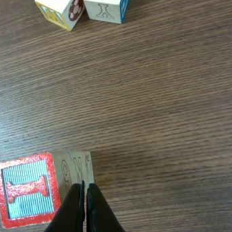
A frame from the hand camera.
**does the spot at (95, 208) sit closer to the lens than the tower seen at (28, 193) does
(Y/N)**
Y

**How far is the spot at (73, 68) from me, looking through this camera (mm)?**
roughly 197 mm

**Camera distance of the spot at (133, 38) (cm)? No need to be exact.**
roughly 20 cm

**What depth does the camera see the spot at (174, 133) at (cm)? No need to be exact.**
roughly 18 cm

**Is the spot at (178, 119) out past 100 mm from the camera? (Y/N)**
Y

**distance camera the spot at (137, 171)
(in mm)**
roughly 181 mm

